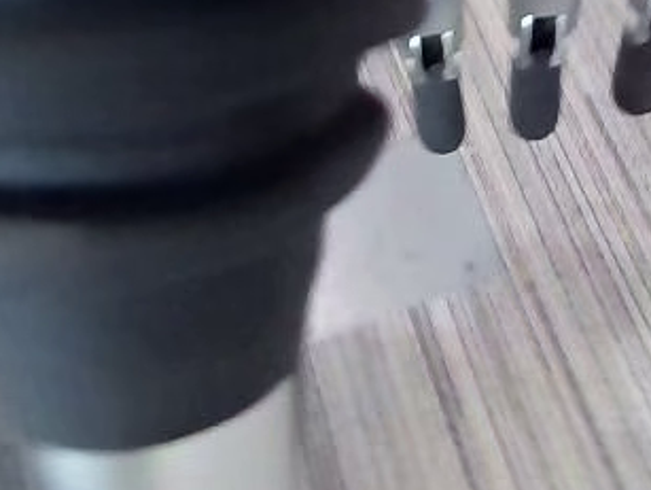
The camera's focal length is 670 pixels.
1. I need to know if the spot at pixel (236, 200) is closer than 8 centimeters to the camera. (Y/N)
N
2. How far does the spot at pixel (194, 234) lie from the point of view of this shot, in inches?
4 inches
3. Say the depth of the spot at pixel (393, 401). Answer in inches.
19 inches
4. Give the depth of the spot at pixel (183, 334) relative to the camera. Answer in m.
0.11 meters
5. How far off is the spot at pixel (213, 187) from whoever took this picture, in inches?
4 inches
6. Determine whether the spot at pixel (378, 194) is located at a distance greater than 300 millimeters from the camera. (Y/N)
Y
